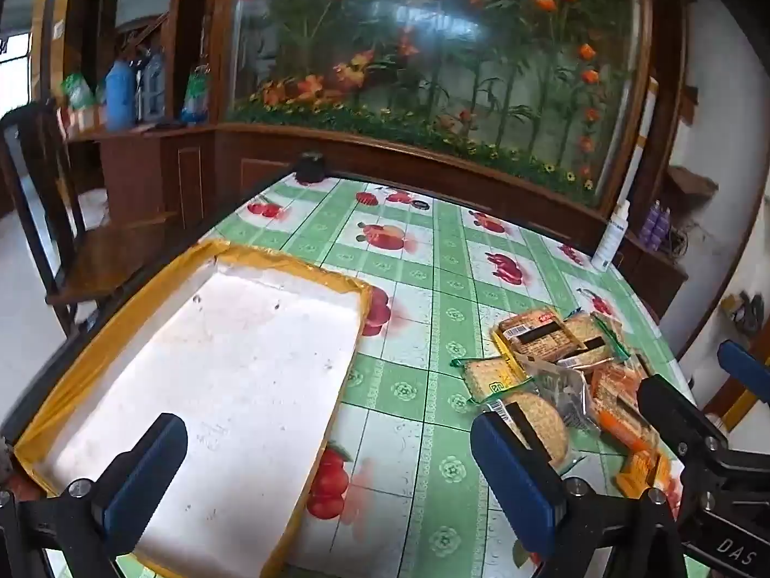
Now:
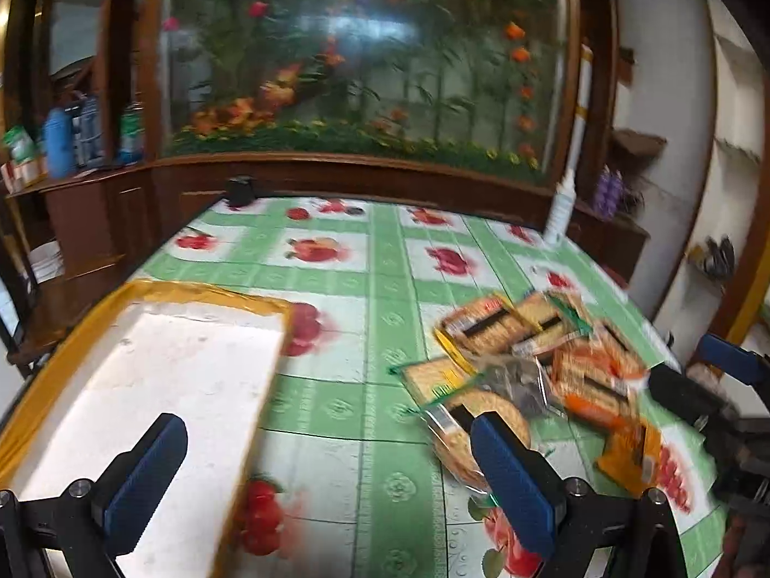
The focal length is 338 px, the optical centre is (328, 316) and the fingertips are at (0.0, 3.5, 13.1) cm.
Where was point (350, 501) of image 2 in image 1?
[409, 477]
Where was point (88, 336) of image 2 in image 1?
[162, 288]
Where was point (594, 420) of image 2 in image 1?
[620, 439]
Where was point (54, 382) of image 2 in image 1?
[121, 330]
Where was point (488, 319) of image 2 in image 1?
[540, 330]
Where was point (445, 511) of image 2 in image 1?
[488, 497]
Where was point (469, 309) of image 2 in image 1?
[524, 318]
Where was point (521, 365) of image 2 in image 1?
[569, 376]
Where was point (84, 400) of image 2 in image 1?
[150, 351]
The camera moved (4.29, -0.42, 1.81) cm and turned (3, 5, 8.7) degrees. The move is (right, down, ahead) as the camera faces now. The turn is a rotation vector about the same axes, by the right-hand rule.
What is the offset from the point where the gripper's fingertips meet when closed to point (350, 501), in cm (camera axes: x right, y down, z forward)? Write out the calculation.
In image 1: (409, 477)
Lens distortion: too large to triangulate
Depth ≈ 20.1 cm
Right of the camera ≈ 1.5 cm
Down from the camera ≈ 12.3 cm
Offset = (right, down, depth) - fingertips = (1.5, 12.3, 20.1) - (0.0, 3.5, 13.1) = (1.5, 8.8, 7.0) cm
Between the fingers? no
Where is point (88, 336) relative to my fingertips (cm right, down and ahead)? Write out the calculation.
In image 1: (162, 288)
Lens distortion: too large to triangulate
Depth ≈ 25.7 cm
Right of the camera ≈ -22.3 cm
Down from the camera ≈ 1.8 cm
Offset = (right, down, depth) - fingertips = (-22.3, 1.8, 25.7) - (0.0, 3.5, 13.1) = (-22.3, -1.7, 12.6) cm
Between the fingers? no
